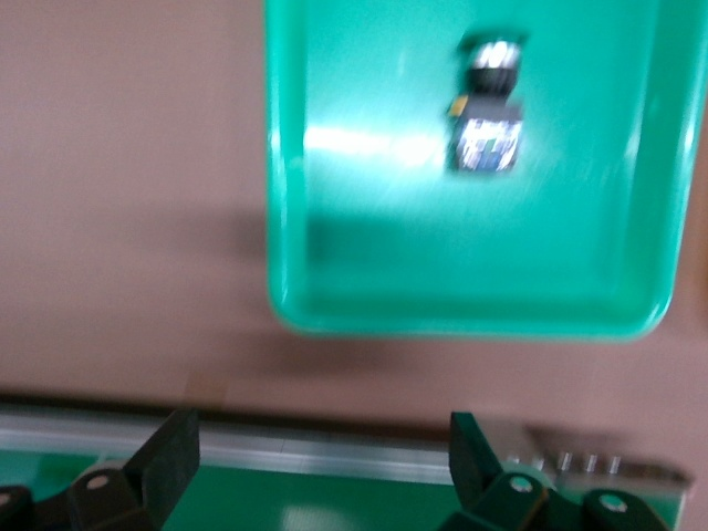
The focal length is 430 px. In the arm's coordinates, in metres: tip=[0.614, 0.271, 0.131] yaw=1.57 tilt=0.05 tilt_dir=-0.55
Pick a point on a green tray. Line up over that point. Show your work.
Green tray: at (389, 242)
Where the gripper would land: (342, 335)
Error right in the image ≈ 0.031 m
Error up in the image ≈ 0.056 m
Image right, in the arm's axes = (cos(yaw), sin(yaw)) = (cos(1.57), sin(1.57)) = (0.001, 1.000)
Image up, in the arm's axes = (-sin(yaw), cos(yaw)) = (-1.000, 0.001)
Move = error right × image right + error up × image up = 0.031 × (0.001, 1.000) + 0.056 × (-1.000, 0.001) = (-0.056, 0.031) m
New position = tip + move = (0.614, 0.271) + (-0.056, 0.031) = (0.558, 0.302) m
Distance to move = √((-0.056)² + 0.031²) = 0.064 m
Lined up before moving (within 0.02 m)? 0.064 ≥ 0.02, so no
